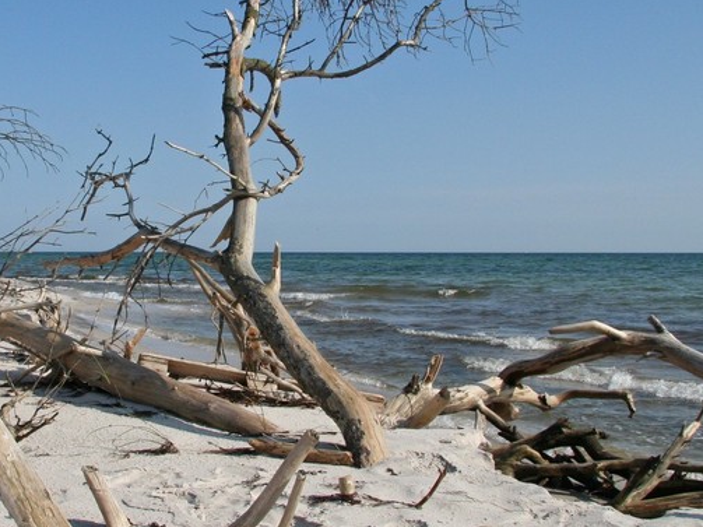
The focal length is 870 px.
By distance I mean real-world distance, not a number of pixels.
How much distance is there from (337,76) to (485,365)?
6815mm

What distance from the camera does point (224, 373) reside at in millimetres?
7095

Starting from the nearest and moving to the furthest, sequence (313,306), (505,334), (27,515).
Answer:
(27,515), (505,334), (313,306)

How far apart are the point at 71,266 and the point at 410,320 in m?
12.9

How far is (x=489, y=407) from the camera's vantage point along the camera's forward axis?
6.46 meters

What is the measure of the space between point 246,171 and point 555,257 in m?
70.6

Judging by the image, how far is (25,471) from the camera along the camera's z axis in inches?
114

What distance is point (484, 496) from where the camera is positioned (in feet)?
15.4

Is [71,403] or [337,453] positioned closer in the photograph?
[337,453]

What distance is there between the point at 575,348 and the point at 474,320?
1389cm

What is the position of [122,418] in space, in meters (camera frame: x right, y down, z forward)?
(-1.64, 1.12, 6.11)

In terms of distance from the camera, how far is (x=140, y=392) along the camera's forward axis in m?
6.38

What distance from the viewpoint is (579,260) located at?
65.5 meters

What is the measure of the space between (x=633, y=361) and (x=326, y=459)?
8126 millimetres

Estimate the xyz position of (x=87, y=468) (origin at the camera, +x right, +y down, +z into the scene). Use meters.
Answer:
(-1.10, 0.86, 3.52)

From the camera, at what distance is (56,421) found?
5.86m

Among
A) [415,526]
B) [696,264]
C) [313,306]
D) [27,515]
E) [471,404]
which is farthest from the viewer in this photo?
[696,264]

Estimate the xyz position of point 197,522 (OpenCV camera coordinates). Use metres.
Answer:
(-0.72, 1.21, 4.01)

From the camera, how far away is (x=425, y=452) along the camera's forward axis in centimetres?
540

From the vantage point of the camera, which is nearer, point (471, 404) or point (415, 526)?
point (415, 526)

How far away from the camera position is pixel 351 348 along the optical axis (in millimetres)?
13432

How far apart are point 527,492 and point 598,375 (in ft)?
22.2

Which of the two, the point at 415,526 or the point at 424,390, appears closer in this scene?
the point at 415,526
